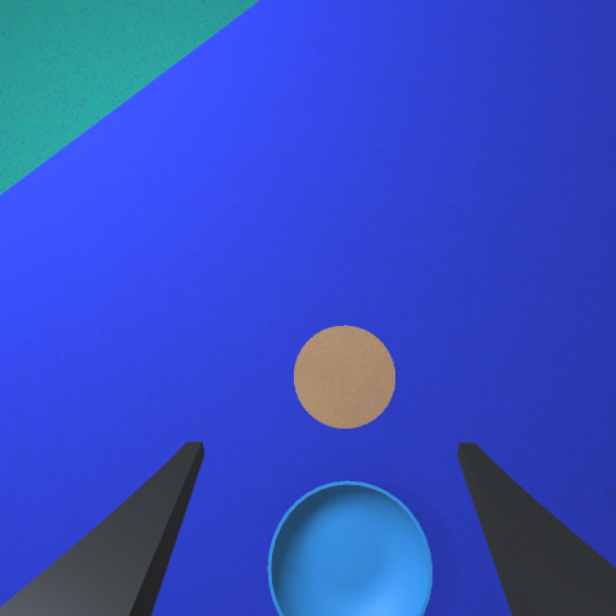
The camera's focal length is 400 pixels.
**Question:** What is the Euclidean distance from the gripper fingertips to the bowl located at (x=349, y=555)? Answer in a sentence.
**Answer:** The gap is 0.313 m.

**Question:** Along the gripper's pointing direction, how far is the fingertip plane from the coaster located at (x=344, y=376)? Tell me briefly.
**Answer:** 0.237 m ahead.

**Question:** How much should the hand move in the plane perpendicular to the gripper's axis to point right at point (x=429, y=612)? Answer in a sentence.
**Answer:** Go 0.096 m to the right and 0.321 m down.

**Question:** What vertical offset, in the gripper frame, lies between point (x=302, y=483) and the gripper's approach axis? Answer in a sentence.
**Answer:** Point (x=302, y=483) is 0.232 m down.

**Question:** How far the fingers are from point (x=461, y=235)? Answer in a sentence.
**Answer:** It's 0.359 m.

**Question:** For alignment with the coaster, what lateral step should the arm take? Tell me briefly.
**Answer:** Roughly 0.017 m to the right for the coaster.

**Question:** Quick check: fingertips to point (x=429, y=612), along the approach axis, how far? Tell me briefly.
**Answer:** Still 0.113 m.

